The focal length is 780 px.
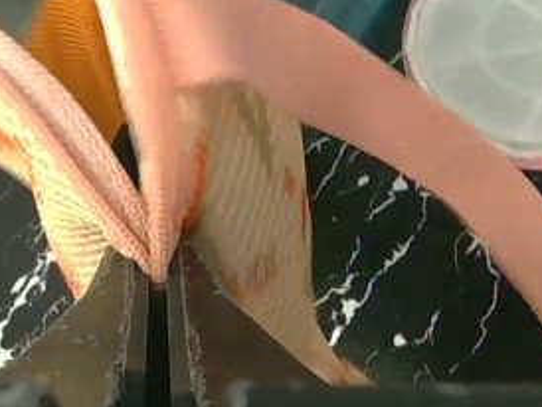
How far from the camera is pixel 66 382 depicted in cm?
7.8

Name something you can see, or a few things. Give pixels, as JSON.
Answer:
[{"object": "orange bra", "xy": [64, 44]}]

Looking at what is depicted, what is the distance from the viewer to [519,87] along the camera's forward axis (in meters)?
0.40

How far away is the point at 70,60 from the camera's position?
0.14 meters

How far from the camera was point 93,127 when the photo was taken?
118 millimetres

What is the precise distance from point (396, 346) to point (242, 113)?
26.8 cm

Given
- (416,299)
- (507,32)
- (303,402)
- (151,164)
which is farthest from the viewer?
(507,32)

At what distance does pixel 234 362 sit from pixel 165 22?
2.28 inches

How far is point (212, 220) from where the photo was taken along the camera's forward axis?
0.14m

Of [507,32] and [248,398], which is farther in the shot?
[507,32]

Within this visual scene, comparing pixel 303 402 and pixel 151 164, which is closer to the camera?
pixel 303 402

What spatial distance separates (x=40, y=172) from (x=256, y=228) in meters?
0.04

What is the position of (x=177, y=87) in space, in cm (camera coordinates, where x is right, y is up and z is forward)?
(-1.5, 1.8, 11.8)

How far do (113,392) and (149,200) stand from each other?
0.04 m

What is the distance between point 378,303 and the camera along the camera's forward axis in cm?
39.5

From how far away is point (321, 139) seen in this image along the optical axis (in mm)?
452

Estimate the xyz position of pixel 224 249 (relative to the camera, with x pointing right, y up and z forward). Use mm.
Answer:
(-9, -8, 141)

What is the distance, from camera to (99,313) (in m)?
0.10
